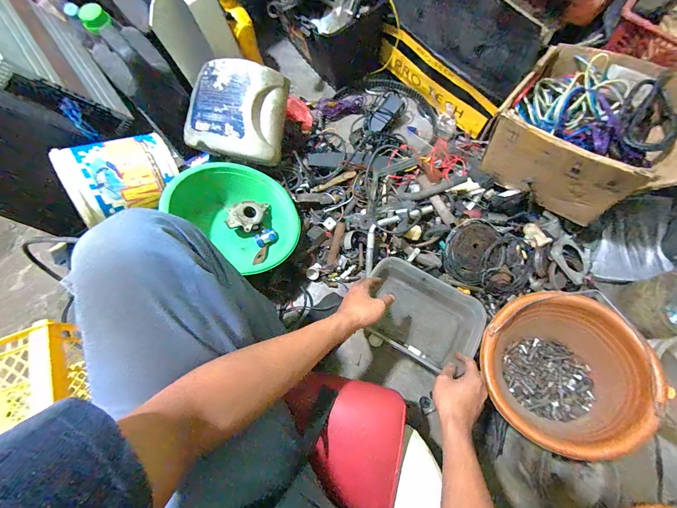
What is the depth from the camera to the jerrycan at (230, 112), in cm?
70.2
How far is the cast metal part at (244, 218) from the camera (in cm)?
71.3
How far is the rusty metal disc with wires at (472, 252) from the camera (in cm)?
65.0
